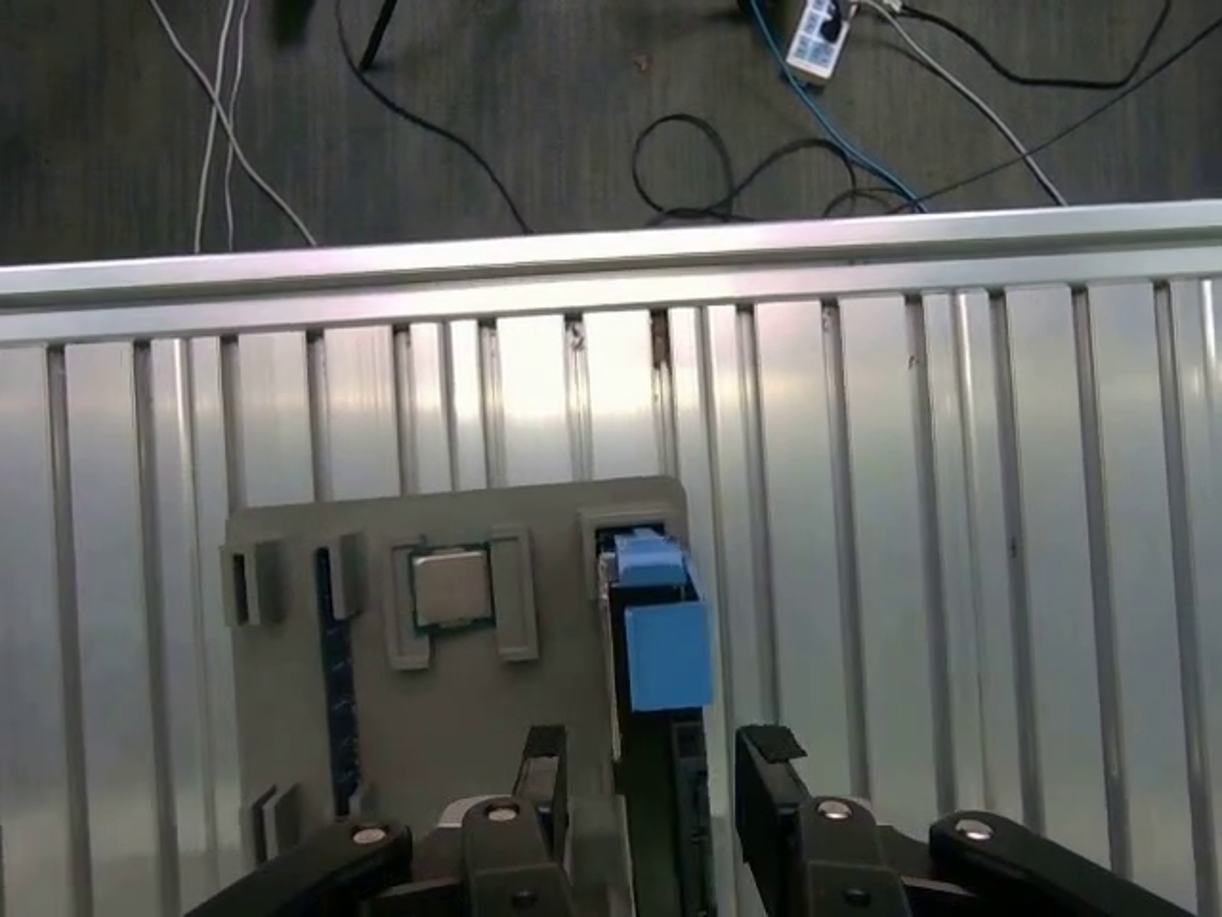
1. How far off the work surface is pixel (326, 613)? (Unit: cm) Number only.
3.1
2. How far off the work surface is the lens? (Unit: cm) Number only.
35.0
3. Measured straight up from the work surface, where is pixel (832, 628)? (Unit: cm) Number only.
0.0
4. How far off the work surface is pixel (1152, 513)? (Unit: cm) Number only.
0.0
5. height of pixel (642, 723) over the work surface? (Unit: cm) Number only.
15.6
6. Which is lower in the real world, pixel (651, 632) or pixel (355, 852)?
pixel (651, 632)
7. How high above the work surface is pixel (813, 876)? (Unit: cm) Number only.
25.5
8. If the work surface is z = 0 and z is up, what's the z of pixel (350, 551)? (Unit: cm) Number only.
2.2
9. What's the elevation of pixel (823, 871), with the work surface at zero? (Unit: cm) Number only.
25.4
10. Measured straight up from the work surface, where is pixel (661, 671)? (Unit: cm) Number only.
16.0
